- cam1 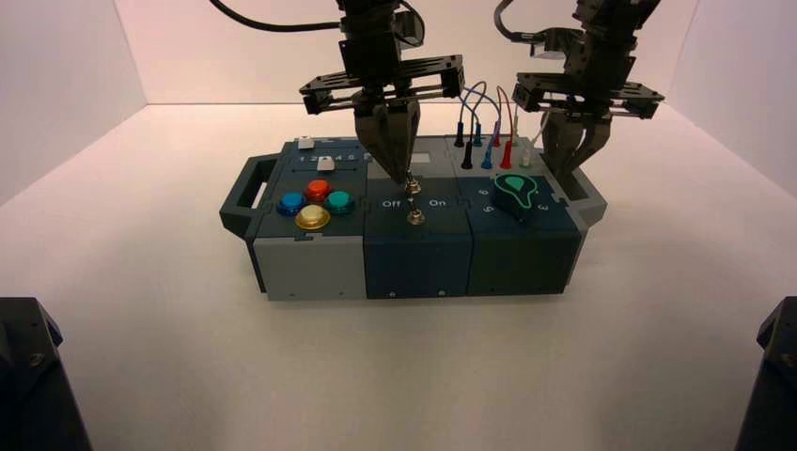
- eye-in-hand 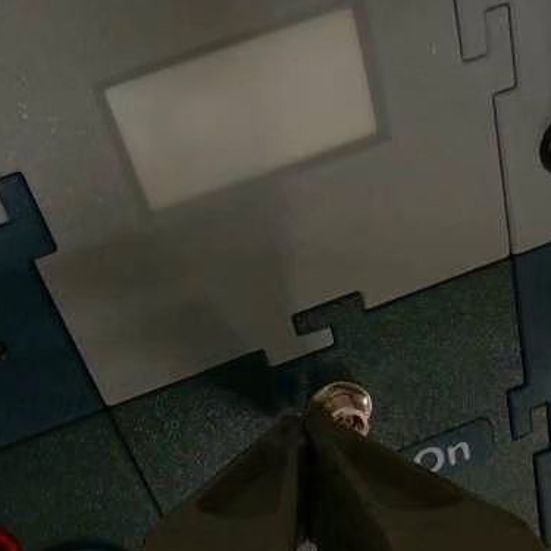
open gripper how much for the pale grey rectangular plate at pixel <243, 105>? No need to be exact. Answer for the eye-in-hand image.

I'd estimate 25 mm.

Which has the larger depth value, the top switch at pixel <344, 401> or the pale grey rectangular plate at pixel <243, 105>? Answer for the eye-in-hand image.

My answer is the top switch.

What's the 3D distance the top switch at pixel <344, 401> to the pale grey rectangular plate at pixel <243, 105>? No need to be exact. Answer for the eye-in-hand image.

About 71 mm.

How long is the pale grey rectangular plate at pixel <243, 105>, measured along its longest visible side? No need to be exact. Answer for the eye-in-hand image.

Probably 49 mm.

